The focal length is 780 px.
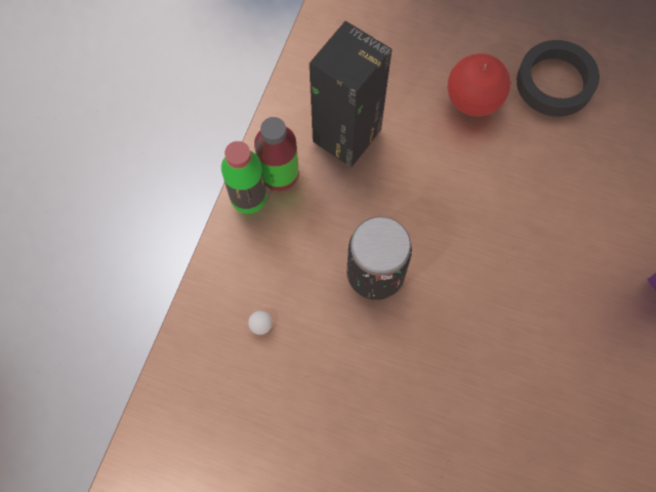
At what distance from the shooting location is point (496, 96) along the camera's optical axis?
3.313 feet

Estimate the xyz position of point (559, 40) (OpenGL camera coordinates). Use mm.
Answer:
(314, 280, -1078)

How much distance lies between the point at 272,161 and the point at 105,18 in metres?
1.358

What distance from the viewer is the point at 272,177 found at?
0.993 metres

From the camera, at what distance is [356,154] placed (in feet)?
3.345

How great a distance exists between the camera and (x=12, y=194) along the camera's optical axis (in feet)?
6.296

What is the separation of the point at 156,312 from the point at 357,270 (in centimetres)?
102.6

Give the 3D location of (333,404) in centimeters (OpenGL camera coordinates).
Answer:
(0.7, -19.0, -93.9)

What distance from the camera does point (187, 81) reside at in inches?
79.65

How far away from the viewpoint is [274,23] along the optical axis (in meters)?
2.081

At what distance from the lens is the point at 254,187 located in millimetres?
954

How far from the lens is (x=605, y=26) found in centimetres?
111.3

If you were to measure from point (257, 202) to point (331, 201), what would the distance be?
3.87 inches

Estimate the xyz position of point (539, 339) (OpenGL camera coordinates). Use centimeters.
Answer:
(25.8, -11.4, -96.5)

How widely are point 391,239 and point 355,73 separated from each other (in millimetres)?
189

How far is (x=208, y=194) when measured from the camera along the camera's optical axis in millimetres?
1918

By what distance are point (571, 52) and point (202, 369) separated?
2.122ft
